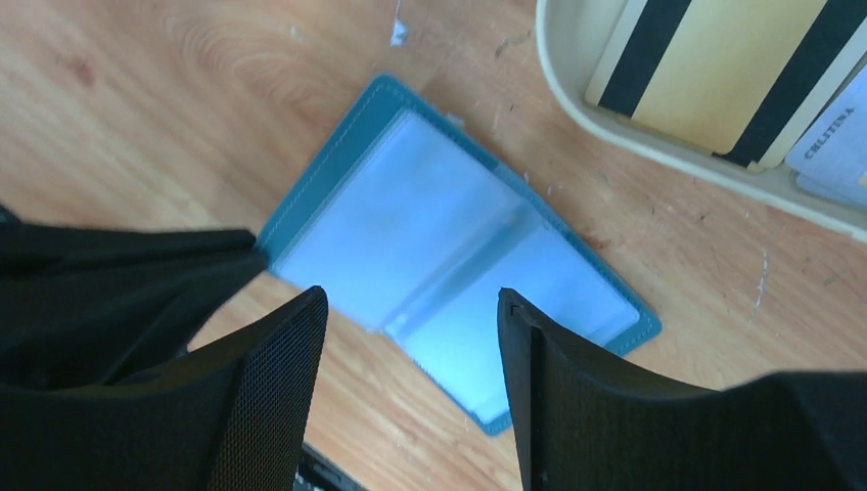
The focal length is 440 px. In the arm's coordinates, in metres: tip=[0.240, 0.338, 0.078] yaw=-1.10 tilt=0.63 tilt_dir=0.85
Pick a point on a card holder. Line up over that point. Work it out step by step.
Card holder: pixel (407, 225)
Going straight down, the gripper lands at: (442, 261)
Offset right in the picture ≈ -0.014 m
Offset up in the picture ≈ 0.017 m
Picture right, in the arm's axes = (cos(yaw), sin(yaw)) = (cos(-1.10), sin(-1.10)) = (0.454, -0.891)
Picture up, in the arm's axes = (-sin(yaw), cos(yaw)) = (0.891, 0.454)
Move = offset right × picture right + offset up × picture up = -0.014 × (0.454, -0.891) + 0.017 × (0.891, 0.454) = (0.009, 0.020) m
Goal = tip + move = (0.240, 0.338) + (0.009, 0.020) = (0.249, 0.358) m
Length of the move = √(0.009² + 0.020²) = 0.022 m
Lined up already (within 0.02 m)? 0.022 ≥ 0.02, so no
